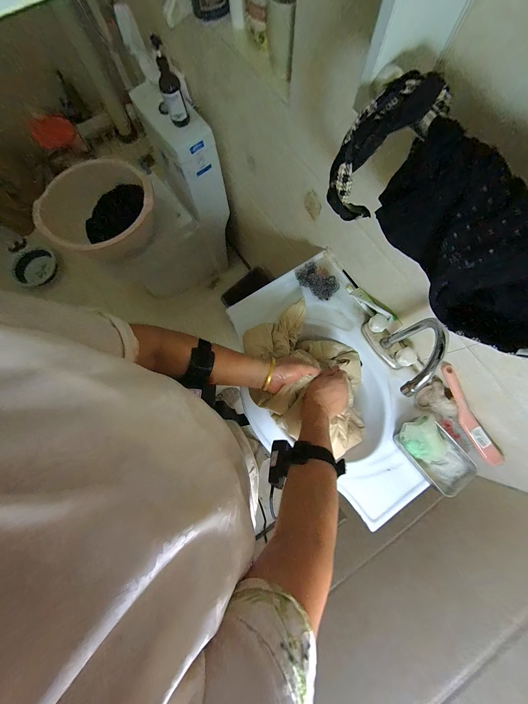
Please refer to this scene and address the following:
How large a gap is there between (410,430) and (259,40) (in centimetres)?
89.9

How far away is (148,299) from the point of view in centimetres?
128.2

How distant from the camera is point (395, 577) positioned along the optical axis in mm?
563

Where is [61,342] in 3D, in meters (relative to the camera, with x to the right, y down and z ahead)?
(-0.149, -0.007, 0.177)

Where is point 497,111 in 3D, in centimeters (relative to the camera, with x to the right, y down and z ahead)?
(24.7, -25.4, 25.3)

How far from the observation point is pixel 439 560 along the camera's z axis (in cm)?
53.7

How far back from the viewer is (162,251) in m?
1.14

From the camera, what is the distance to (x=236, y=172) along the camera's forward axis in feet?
3.02

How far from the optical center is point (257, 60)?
1.859 ft

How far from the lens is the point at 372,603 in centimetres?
54.5

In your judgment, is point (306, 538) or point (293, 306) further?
point (293, 306)

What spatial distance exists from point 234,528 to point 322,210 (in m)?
0.66

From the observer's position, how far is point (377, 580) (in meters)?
0.58

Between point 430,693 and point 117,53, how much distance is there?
5.294 feet

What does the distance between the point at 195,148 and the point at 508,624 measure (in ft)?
4.34

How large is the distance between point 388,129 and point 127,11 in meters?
0.85

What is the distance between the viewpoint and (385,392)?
603 mm

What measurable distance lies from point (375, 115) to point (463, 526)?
0.80 metres

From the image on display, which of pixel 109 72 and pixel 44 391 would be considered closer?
pixel 44 391

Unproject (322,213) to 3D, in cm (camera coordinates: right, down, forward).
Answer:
(14.6, -35.0, 60.5)

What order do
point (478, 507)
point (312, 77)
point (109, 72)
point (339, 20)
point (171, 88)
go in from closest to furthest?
point (339, 20) → point (312, 77) → point (478, 507) → point (171, 88) → point (109, 72)

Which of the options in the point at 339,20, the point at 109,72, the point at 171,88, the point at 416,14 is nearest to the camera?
the point at 416,14

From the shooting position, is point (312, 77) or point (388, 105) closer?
point (388, 105)
